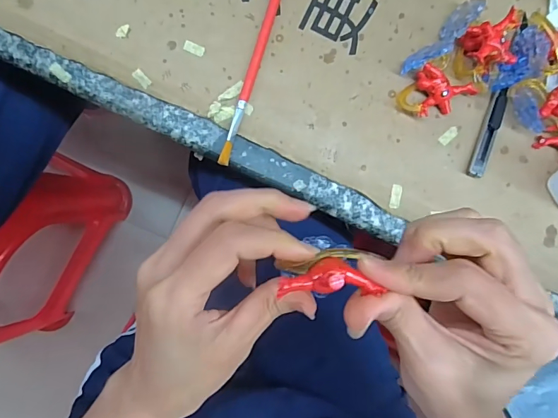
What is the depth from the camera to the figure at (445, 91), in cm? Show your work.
Edge pixels: (416, 90), (478, 90)
True span across the line of sight ≈ 4.8 cm
Span in pixels = 478 - 416 = 62 px
Focal length ≈ 410 px
Depth = focal length · true span / span in pixels = 410 · 4.8 / 62 = 31.7 cm
